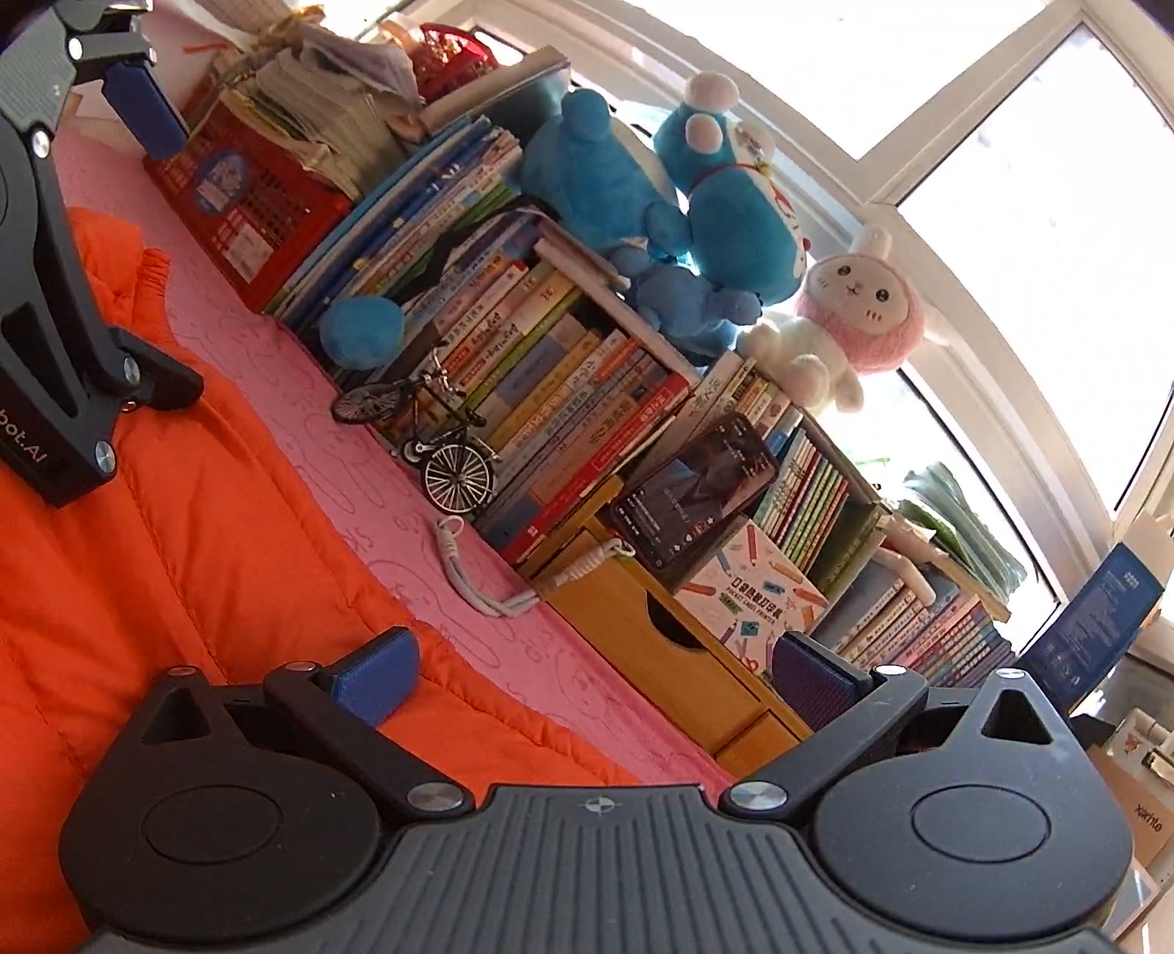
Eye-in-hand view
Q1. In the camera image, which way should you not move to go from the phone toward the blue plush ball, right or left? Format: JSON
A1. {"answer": "right"}

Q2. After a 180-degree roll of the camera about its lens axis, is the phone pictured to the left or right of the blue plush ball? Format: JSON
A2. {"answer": "left"}

